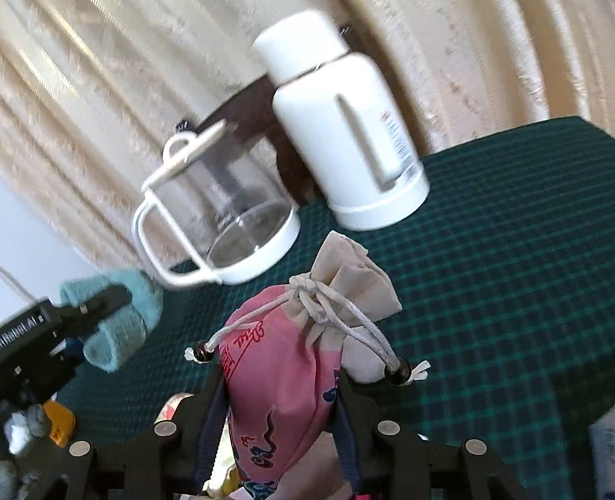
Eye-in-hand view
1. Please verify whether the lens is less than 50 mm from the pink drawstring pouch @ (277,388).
no
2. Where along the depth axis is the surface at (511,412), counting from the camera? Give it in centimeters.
~13.2 cm
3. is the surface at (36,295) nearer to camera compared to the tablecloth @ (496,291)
no
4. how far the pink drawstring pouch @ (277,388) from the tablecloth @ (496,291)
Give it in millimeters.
~196 mm
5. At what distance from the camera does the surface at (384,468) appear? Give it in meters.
~0.059 m
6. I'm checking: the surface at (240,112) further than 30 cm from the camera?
yes
